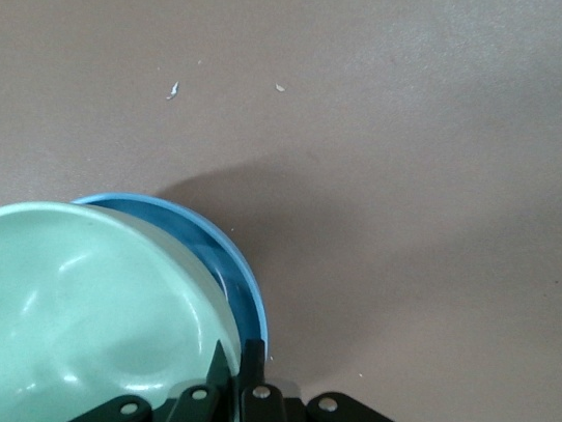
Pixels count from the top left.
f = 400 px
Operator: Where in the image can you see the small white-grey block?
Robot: I don't see a small white-grey block.
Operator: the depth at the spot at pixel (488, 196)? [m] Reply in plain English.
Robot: Somewhere near 0.216 m.
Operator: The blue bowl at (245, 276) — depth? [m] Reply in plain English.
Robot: Roughly 0.191 m from the viewpoint.
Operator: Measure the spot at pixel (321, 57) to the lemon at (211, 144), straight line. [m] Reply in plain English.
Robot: I can't spot any lemon.
